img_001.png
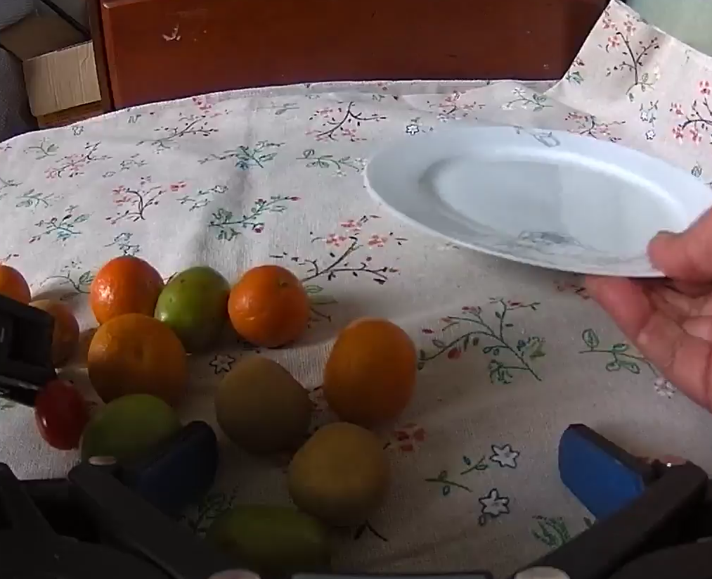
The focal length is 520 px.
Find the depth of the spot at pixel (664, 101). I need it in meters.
0.327
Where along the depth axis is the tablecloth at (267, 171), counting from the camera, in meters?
0.310
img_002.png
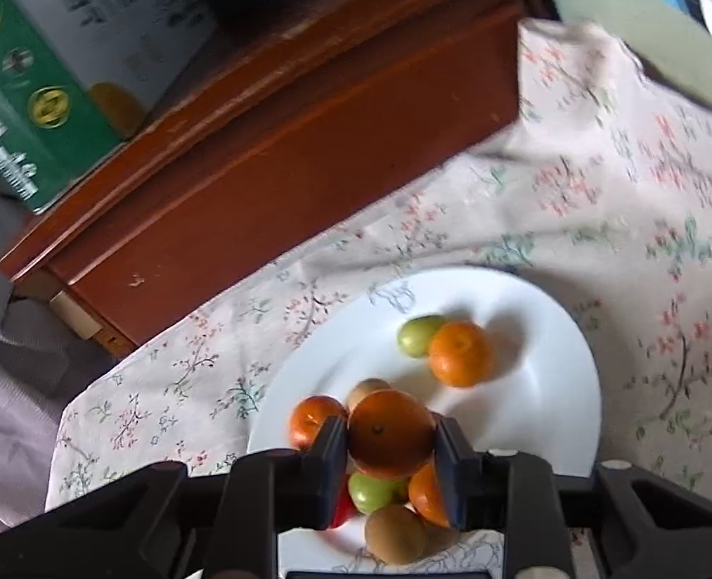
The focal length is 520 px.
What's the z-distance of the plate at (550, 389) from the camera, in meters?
0.235
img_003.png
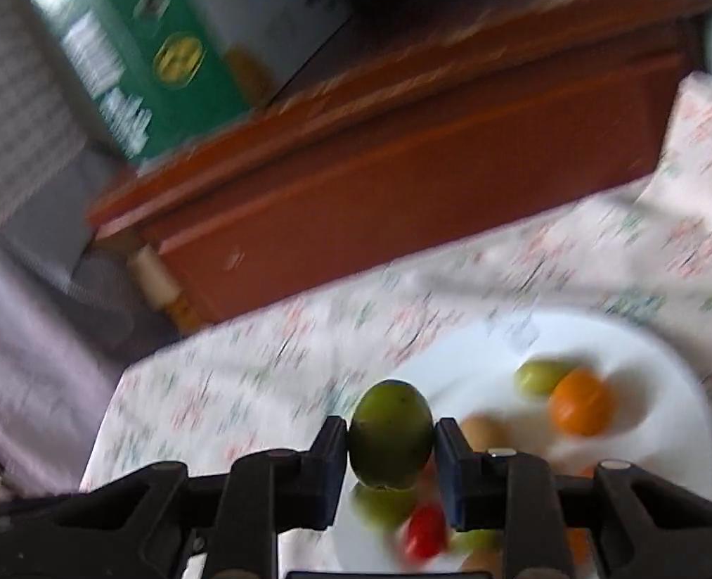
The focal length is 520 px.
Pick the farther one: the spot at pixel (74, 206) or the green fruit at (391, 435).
spot at pixel (74, 206)
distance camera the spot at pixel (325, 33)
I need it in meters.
0.453
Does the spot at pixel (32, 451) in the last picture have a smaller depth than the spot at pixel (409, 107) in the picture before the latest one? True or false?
False
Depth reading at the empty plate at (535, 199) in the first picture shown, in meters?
0.266
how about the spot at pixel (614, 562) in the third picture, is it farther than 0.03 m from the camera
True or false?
True
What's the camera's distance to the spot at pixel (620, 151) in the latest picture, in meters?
0.326
